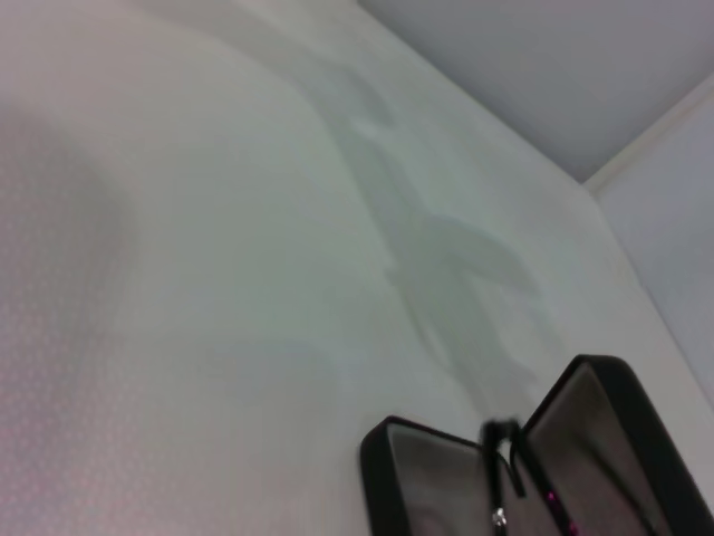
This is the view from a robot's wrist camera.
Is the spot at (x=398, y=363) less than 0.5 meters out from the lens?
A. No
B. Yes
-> B
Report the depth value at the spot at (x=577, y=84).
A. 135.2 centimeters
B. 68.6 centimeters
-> B
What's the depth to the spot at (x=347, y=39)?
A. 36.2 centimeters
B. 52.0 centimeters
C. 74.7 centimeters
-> B
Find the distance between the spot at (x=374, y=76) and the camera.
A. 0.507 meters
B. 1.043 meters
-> A
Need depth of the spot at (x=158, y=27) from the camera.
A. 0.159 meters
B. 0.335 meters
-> B
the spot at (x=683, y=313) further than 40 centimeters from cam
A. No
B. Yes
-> B
